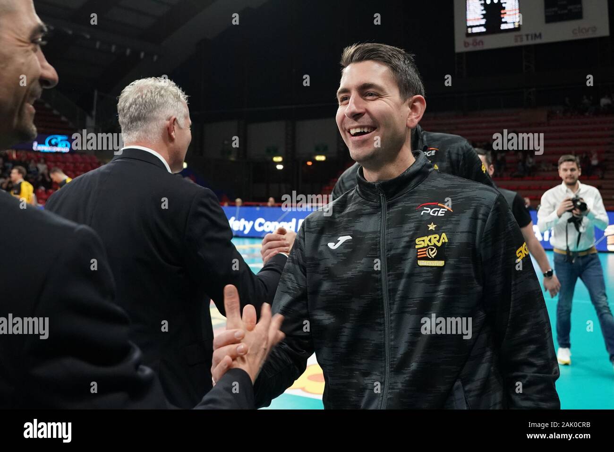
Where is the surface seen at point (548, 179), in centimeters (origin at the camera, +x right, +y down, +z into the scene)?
(866, -168, 1880)

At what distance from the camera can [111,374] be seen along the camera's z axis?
920 millimetres

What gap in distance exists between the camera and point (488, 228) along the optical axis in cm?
168

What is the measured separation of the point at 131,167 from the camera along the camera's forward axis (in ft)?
6.84

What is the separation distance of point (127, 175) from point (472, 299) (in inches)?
53.6

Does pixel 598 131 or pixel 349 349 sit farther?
pixel 598 131

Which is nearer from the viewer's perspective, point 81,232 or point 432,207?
point 81,232

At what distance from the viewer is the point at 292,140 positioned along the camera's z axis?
25562 mm

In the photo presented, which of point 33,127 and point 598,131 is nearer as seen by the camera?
point 33,127

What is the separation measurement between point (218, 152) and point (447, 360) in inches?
1039

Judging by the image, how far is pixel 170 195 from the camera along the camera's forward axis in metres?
1.99

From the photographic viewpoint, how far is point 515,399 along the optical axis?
165cm

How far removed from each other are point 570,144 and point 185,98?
20376mm

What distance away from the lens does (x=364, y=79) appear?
75.1 inches

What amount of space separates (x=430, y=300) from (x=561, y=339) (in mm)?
3742

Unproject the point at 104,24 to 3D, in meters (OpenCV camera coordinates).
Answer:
(-8.71, -8.66, 22.53)

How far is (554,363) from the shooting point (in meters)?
1.70

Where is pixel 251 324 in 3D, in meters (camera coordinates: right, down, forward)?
(-0.14, 0.25, 1.34)

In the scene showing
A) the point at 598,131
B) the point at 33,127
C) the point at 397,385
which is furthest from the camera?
the point at 598,131

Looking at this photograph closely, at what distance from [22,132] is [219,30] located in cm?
2722

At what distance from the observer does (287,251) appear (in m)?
2.42

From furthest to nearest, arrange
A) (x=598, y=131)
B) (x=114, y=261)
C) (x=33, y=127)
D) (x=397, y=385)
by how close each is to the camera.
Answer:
1. (x=598, y=131)
2. (x=114, y=261)
3. (x=397, y=385)
4. (x=33, y=127)
